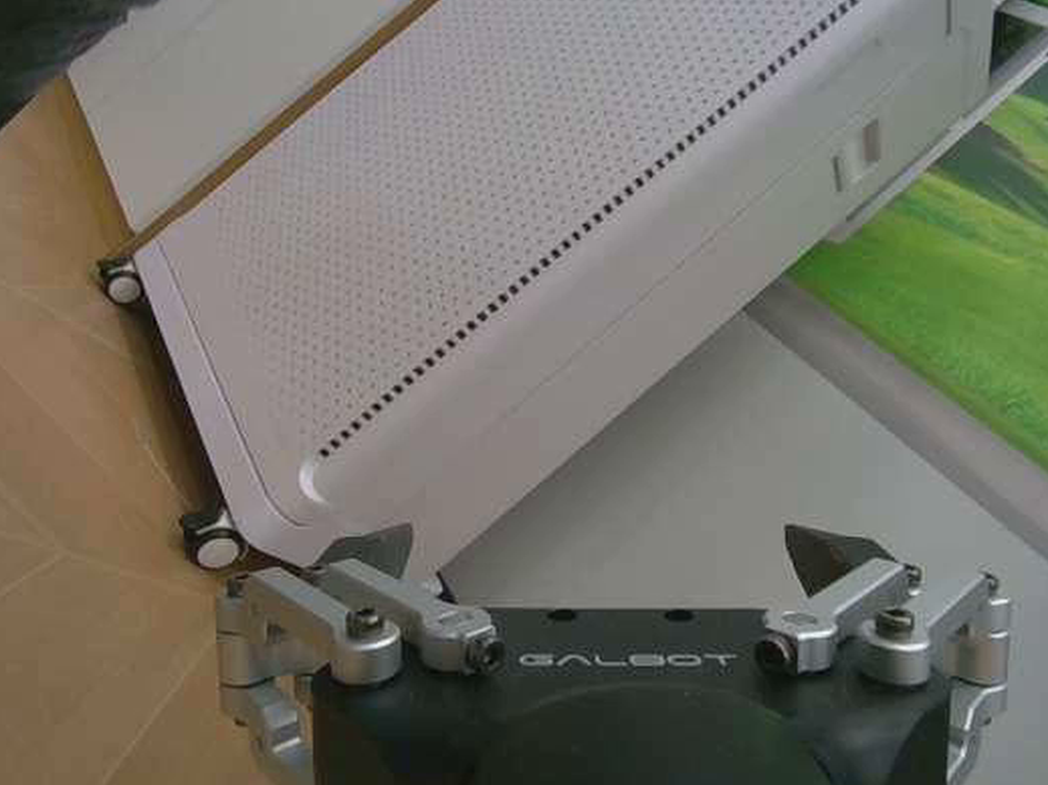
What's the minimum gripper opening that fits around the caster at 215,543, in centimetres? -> I'd say 4.7 centimetres.
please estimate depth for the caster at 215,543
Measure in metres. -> Somewhere near 0.785 metres.
